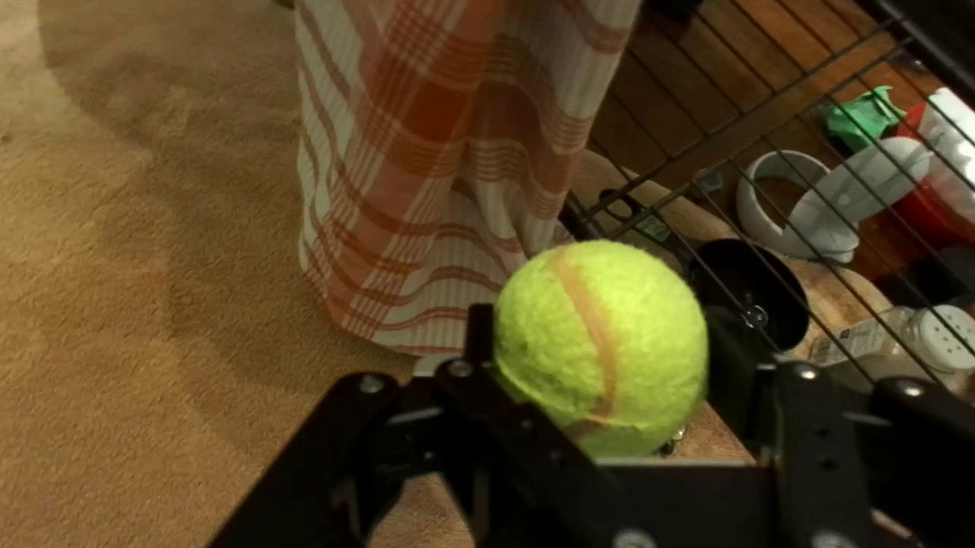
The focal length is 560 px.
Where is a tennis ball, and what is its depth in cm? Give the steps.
Location: (610, 334)
Endpoints: (514, 273), (693, 411)
Apparent size = sqrt((693 - 514)^2 + (411 - 273)^2) = 226 px
Physical size ≈ 6.0 cm
Depth = focal length * physical size / apparent size = 560 * 6.0 / 226 = 14.9 cm
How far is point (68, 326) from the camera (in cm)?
36.2
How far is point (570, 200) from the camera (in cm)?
27.5
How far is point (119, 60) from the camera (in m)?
0.443
